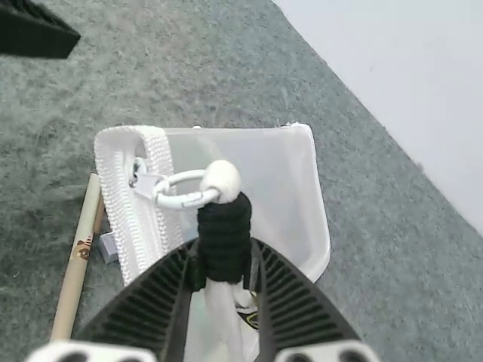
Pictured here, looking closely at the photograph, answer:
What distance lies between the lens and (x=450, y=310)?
0.346 m

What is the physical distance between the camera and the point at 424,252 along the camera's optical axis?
0.373m

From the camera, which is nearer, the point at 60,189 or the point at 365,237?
the point at 60,189

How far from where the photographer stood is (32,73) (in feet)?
0.899

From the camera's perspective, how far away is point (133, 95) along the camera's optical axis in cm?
30.7

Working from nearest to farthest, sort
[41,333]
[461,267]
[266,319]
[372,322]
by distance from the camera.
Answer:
[266,319] → [41,333] → [372,322] → [461,267]

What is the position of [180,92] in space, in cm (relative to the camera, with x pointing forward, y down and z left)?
(33.4, -8.7, 6.7)

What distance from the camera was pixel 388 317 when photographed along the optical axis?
1.012 feet

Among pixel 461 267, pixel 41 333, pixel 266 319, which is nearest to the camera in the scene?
pixel 266 319

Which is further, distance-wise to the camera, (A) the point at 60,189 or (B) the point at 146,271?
(A) the point at 60,189

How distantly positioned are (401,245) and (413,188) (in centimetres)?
9.6

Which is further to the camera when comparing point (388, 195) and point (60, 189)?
point (388, 195)

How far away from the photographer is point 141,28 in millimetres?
355

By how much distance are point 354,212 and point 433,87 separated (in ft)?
0.634

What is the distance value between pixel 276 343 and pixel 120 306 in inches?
1.62

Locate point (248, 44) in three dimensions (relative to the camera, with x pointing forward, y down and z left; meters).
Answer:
(0.423, -0.170, 0.000)

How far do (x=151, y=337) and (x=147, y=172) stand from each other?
0.073 m

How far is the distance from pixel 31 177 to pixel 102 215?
5.4cm

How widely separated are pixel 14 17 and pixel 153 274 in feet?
0.560

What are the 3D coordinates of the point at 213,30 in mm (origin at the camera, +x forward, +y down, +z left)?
(405, -179, 42)

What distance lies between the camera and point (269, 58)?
1.399 ft

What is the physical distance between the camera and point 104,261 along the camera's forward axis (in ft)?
0.770

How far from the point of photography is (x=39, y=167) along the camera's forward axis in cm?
24.4
